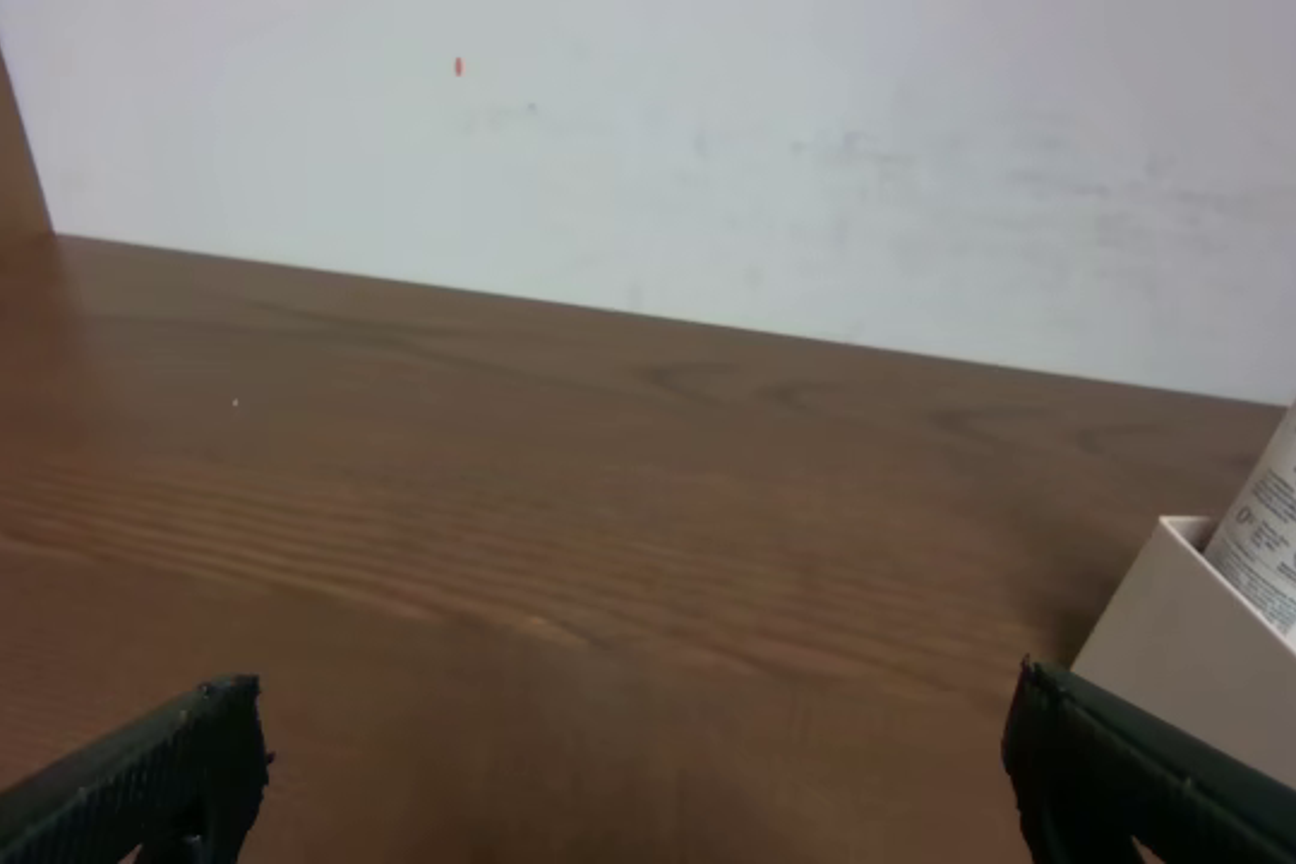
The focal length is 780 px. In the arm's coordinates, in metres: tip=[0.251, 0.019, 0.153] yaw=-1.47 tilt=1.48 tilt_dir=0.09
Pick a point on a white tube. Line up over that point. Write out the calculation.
White tube: at (1294, 548)
Going straight down, the gripper lands: below the picture
Error right in the picture ≈ 0.216 m
Error up in the picture ≈ 0.120 m
Picture right, in the arm's axes = (cos(yaw), sin(yaw)) = (cos(-1.47), sin(-1.47)) = (0.101, -0.995)
Picture up, in the arm's axes = (-sin(yaw), cos(yaw)) = (0.995, 0.101)
Move = error right · picture right + error up · picture up = 0.216 · (0.101, -0.995) + 0.120 · (0.995, 0.101) = (0.141, -0.203) m
Target = tip + move = (0.251, 0.019) + (0.141, -0.203) = (0.392, -0.184) m
Distance to move = √(0.141² + (-0.203)²) = 0.247 m
Lined up before the move (within 0.02 m)? 0.247 ≥ 0.02, so no
